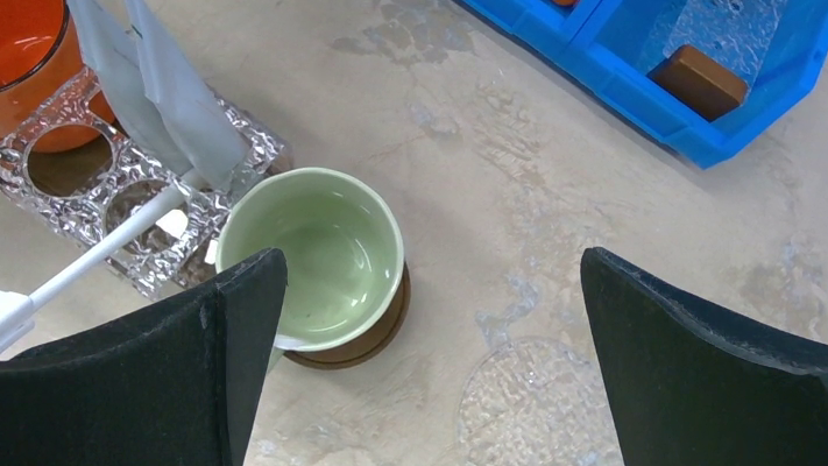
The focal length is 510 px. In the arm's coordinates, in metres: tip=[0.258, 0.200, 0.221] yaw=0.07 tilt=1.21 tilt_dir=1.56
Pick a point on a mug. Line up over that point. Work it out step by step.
Mug: pixel (313, 214)
Where the gripper would land: (393, 299)
Error right in the picture ~ -0.043 m
Error up in the picture ~ 0.055 m
Picture right, in the arm's axes = (cos(yaw), sin(yaw)) = (cos(0.07), sin(0.07)) = (0.998, 0.070)
Picture up, in the arm's axes = (-sin(yaw), cos(yaw)) = (-0.070, 0.998)
Move = error right * picture right + error up * picture up = -0.043 * (0.998, 0.070) + 0.055 * (-0.070, 0.998) = (-0.047, 0.052) m
Goal = tip + move = (0.258, 0.200) + (-0.047, 0.052) = (0.211, 0.252) m
Distance to move = sqrt((-0.047)**2 + 0.052**2) = 0.070 m
Lined up before the move (within 0.02 m)? 0.070 >= 0.02, so no
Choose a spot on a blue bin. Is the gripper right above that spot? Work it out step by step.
Blue bin: pixel (587, 35)
Where the gripper would land: (393, 299)
Error right in the picture ~ 0.142 m
Error up in the picture ~ 0.201 m
Picture right, in the arm's axes = (cos(yaw), sin(yaw)) = (cos(0.07), sin(0.07)) = (0.998, 0.070)
Picture up, in the arm's axes = (-sin(yaw), cos(yaw)) = (-0.070, 0.998)
Move = error right * picture right + error up * picture up = 0.142 * (0.998, 0.070) + 0.201 * (-0.070, 0.998) = (0.128, 0.211) m
Goal = tip + move = (0.258, 0.200) + (0.128, 0.211) = (0.386, 0.411) m
Distance to move = sqrt(0.128**2 + 0.211**2) = 0.247 m
Lined up (within 0.02 m)? 0.247 >= 0.02, so no
